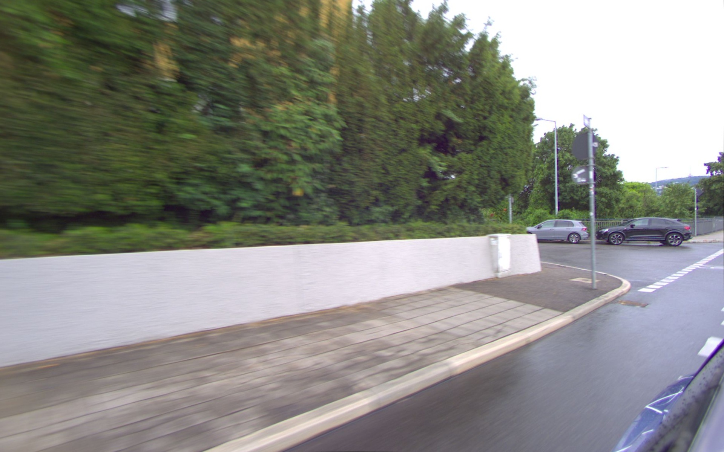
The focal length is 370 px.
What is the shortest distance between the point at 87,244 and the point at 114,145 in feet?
3.68

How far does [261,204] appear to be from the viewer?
5848 millimetres

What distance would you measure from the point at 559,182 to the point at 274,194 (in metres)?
26.9

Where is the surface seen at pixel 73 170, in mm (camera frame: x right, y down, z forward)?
(-3145, -548, 4145)

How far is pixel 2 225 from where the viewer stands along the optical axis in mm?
4182

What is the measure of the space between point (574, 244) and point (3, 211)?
23.1 metres

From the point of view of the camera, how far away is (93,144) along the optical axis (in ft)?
13.8

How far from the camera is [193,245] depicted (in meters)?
5.06

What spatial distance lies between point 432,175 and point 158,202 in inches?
239

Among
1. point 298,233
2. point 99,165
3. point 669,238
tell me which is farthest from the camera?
point 669,238

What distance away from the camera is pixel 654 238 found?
21010 millimetres

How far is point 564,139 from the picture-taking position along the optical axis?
27876 mm

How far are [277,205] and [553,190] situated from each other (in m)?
27.4

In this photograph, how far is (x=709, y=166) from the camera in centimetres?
5678

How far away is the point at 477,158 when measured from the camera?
883cm

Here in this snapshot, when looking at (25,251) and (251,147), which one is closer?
(25,251)

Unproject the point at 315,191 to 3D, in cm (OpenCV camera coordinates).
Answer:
(-72, -51, 648)

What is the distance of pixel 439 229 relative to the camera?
27.1 ft

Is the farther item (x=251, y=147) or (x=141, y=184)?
(x=251, y=147)

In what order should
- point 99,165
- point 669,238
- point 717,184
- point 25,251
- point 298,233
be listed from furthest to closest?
point 717,184 > point 669,238 > point 298,233 > point 99,165 > point 25,251

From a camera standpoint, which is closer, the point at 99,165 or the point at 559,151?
the point at 99,165

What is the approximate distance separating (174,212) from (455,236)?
547 centimetres

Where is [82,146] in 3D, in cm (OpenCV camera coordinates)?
(-306, -80, 416)
